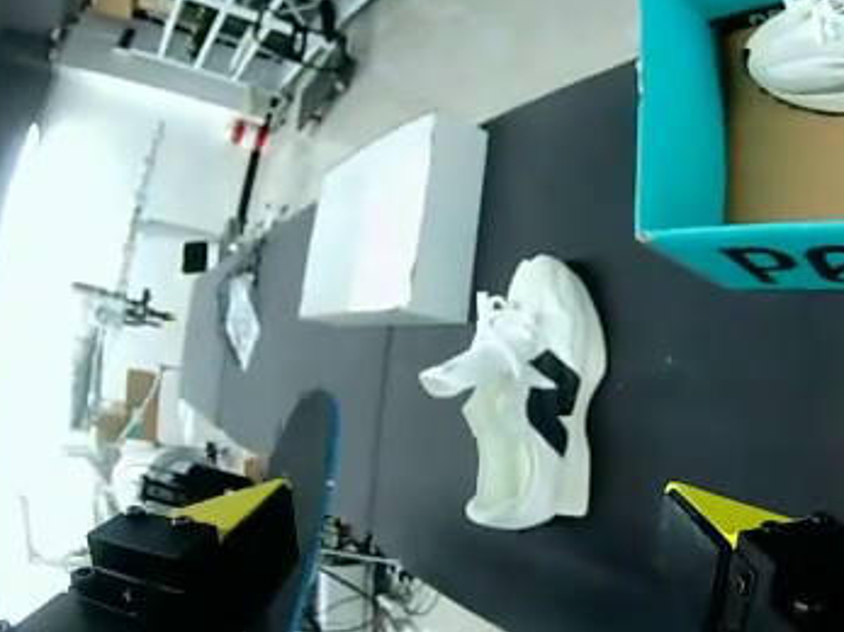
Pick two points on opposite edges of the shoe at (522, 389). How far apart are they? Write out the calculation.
Real size: about 24.8 cm
Opposite edges: (490, 294), (567, 517)
Size in pixels = sqrt((567 - 490)^2 + (517 - 294)^2) = 236 px
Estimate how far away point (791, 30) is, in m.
0.330
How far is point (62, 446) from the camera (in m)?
1.159
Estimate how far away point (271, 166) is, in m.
4.552
